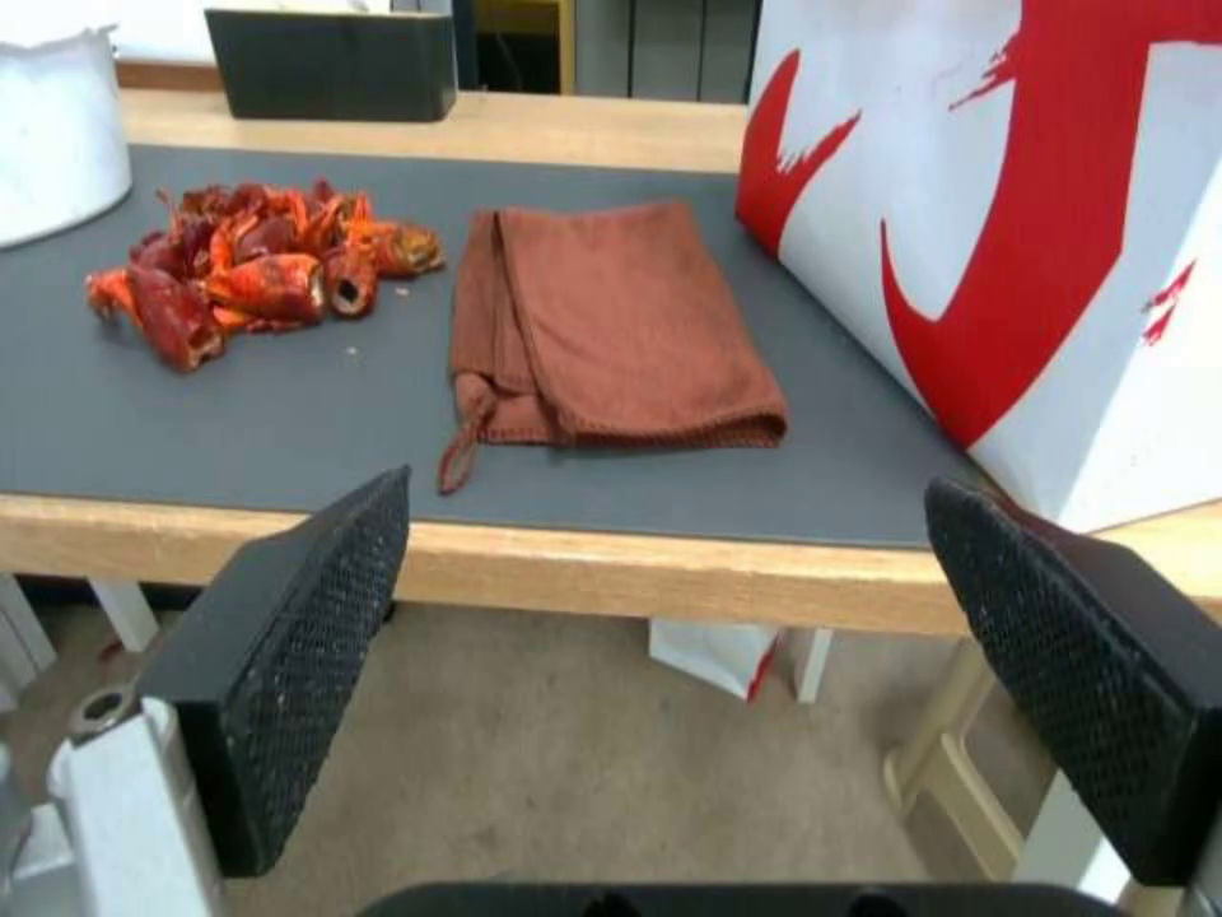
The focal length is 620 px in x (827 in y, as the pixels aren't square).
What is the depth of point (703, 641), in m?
1.069
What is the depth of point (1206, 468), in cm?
24.0
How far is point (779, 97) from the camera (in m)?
0.389
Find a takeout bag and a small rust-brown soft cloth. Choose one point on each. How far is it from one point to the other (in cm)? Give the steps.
Takeout bag: pixel (987, 180), depth ≈ 25.2 cm
Small rust-brown soft cloth: pixel (600, 335), depth ≈ 31.9 cm
Offset in the image plane ≈ 16.4 cm
Depth offset = 31.9 - 25.2 = 6.7 cm
Straight-line distance = sqrt(offset in the image plane^2 + depth offset^2) = sqrt(16.4^2 + 6.7^2) = 17.7 cm
